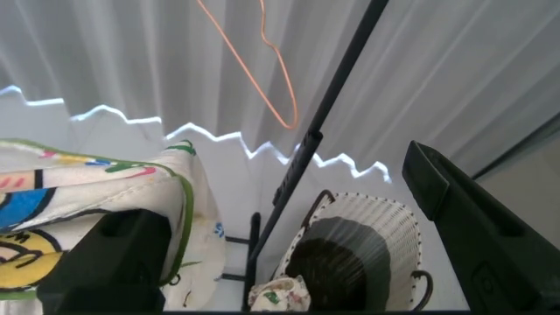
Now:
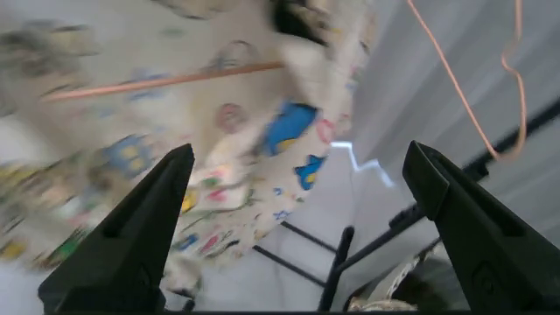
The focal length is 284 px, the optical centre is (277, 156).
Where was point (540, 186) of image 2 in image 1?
[401, 125]
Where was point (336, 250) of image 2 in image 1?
[248, 240]
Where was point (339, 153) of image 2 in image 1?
[229, 144]
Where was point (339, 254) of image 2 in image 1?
[250, 243]
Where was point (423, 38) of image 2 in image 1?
[262, 16]
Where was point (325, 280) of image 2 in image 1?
[244, 273]
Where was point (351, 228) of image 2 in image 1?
[257, 215]
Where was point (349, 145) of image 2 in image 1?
[237, 134]
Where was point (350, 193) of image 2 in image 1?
[249, 181]
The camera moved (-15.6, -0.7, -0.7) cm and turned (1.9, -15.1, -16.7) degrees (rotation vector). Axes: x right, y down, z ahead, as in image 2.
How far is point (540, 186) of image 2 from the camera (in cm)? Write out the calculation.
In image 1: (401, 125)
Lens distortion: too large to triangulate
Estimated depth ≈ 109.9 cm
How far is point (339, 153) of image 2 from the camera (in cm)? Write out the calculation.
In image 1: (229, 144)
Lens distortion: small
Corrected for the turn = (229, 144) rotated by (-1.9, 15.1, 16.7) degrees = (307, 151)
Shift in x = 307 - 339 = -32 px
Pixels from centre = 307 - 277 = 30 px
Depth = (focal length · move right - pixels from centre · move ahead) / shift = (284 · (-15.6) - 30 · (-0.7)) / (-32) = (-4430.4 - (-21)) / (-32) = -4409.4 / (-32) = 137.8 cm
